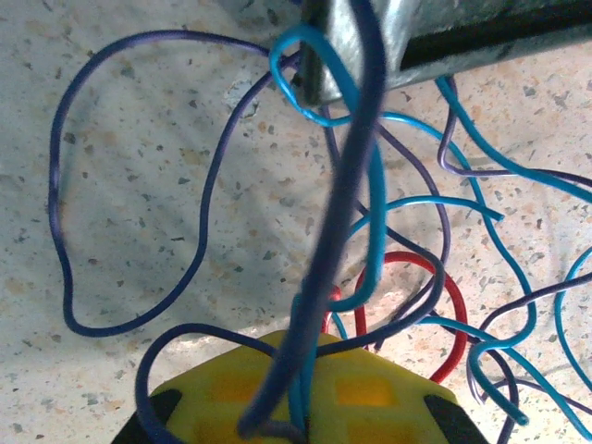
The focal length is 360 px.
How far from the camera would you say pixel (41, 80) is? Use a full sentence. Looking through the camera, pixel (41, 80) is about 7.7 cm away.
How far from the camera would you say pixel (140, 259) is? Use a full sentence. Looking through the camera, pixel (140, 259) is about 9.2 cm away.
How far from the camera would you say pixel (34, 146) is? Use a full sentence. Looking through the camera, pixel (34, 146) is about 8.0 cm away.
